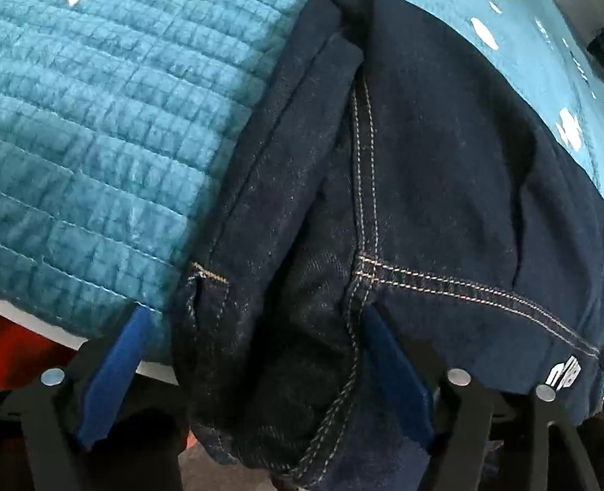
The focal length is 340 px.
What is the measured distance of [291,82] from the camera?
0.131 m

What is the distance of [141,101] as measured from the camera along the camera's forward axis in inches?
4.45

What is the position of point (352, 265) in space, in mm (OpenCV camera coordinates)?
(19, 7, 122)

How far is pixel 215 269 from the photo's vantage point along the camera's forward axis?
0.356 ft

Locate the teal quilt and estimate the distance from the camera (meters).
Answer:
(34, 114), 0.092 meters

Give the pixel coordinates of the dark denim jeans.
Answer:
[420,175]

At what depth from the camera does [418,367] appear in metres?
0.080

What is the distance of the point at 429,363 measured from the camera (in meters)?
0.082

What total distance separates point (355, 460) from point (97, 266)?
0.114m

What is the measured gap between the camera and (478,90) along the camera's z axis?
0.164 meters

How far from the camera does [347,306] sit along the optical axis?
4.61 inches

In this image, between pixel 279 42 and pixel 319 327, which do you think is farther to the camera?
pixel 279 42

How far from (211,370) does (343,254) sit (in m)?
0.061

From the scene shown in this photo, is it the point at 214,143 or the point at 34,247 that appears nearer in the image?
the point at 34,247

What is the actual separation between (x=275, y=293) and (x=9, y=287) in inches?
3.91

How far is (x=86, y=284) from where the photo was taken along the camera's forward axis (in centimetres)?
10.0

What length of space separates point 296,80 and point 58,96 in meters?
0.100

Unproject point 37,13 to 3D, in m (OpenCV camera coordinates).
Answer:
(-0.119, -0.108, 0.092)
